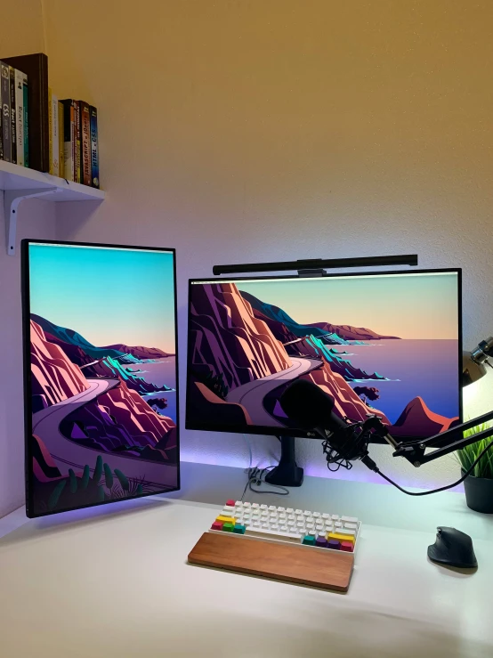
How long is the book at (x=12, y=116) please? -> About 22 cm.
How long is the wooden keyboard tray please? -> About 31 cm.
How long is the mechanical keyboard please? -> About 29 cm.
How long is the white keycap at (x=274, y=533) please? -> About 11 cm.
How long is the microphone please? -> About 20 cm.
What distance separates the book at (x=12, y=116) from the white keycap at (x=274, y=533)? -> About 108 cm.
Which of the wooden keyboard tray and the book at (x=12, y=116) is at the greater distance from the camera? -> The book.
